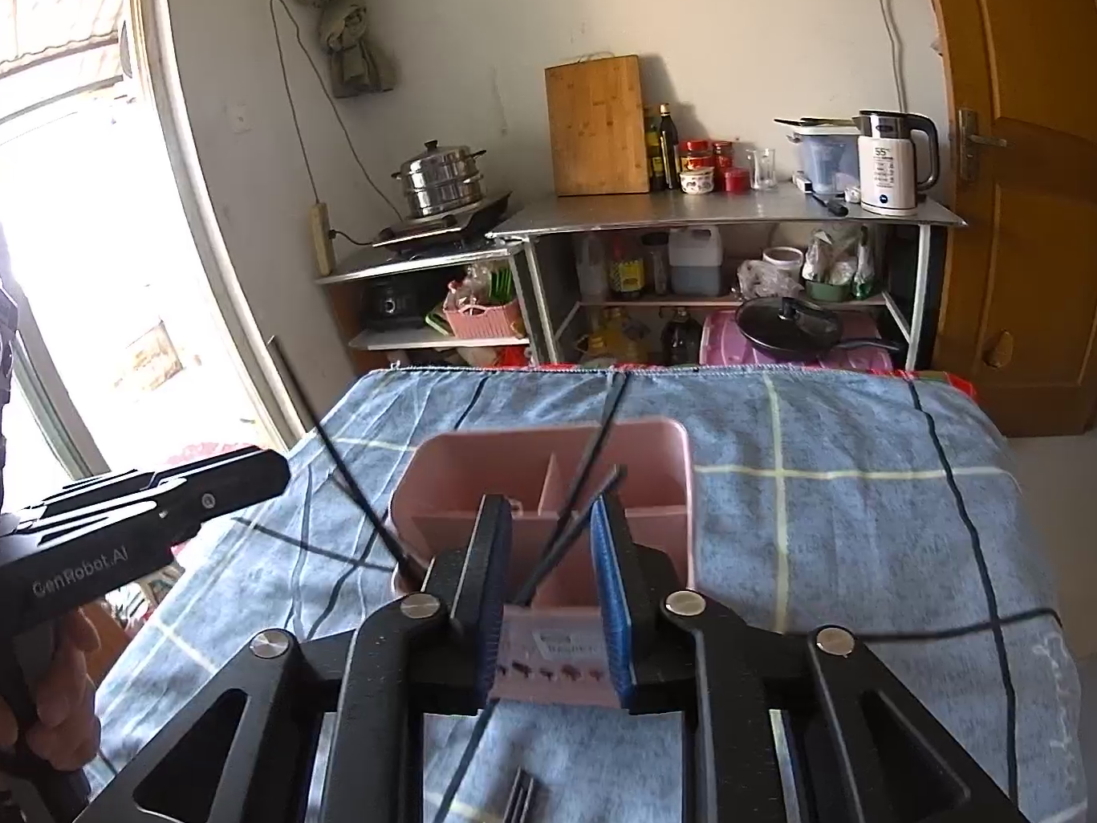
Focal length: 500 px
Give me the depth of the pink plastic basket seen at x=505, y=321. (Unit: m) About 1.360 metres.
